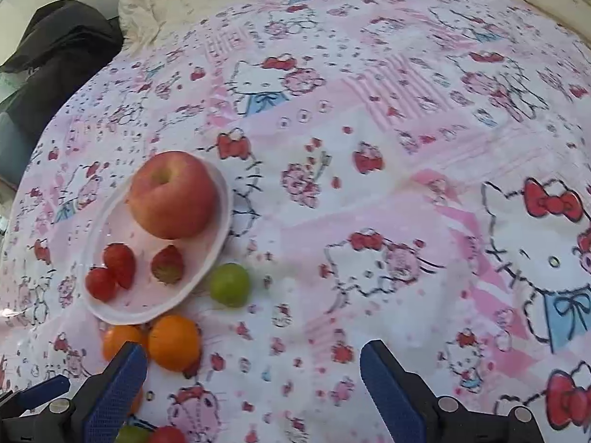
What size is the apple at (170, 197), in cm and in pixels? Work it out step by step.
Actual size ≈ 7.7 cm
Edges: (133, 217), (210, 177)
Size in the image = √((210 − 133)² + (217 − 177)²) = 87 px
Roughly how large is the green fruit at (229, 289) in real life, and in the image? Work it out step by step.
Actual size ≈ 3.3 cm
Edges: (229, 263), (229, 306)
Size in the image = 306 − 263 = 43 px
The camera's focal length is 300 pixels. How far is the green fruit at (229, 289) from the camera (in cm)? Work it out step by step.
Distance = focal length × actual size ÷ size in the image = 300 × 3.3 ÷ 43 = 23.0 cm
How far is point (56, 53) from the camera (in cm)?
72.4
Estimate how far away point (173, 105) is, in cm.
39.8
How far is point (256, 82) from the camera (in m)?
0.320
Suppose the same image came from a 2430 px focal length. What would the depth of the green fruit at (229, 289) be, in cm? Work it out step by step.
Distance = focal length × actual size ÷ size in the image = 2430 × 3.3 ÷ 43 = 186.5 cm
